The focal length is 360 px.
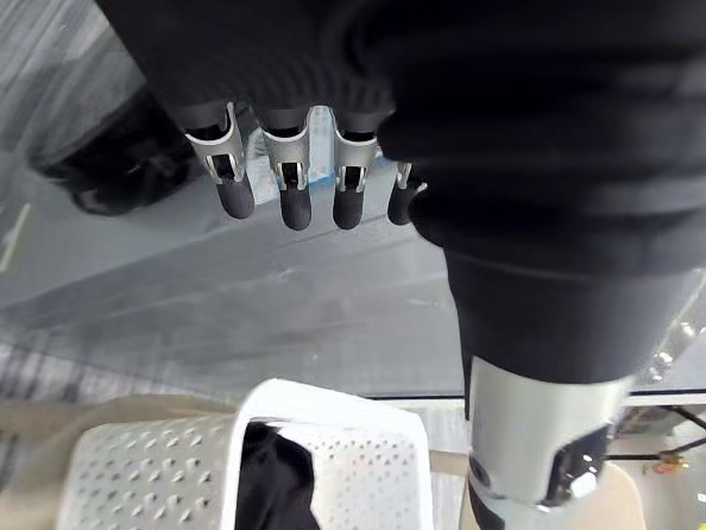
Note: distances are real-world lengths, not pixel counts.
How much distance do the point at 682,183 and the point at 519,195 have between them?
18 mm

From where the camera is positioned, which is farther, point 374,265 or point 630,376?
point 374,265

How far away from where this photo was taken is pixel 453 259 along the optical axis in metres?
0.065

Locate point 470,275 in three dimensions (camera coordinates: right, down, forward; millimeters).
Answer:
(21, 2, 62)

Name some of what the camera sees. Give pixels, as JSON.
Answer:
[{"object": "basket", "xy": [152, 477]}]

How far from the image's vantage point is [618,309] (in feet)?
0.176

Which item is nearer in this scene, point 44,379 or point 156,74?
point 156,74

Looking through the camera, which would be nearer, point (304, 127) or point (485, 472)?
point (485, 472)

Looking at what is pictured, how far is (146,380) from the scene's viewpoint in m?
0.759

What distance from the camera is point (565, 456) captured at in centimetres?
7.8

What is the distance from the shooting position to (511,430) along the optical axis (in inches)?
3.10

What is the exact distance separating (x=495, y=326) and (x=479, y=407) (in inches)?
1.17

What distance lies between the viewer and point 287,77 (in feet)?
0.213

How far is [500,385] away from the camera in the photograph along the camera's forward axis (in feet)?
0.242

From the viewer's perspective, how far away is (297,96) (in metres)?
0.070

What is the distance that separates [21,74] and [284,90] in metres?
0.937

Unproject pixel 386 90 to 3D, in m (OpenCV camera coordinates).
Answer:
(0.005, -0.028, 0.059)

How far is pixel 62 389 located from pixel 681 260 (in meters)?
0.847
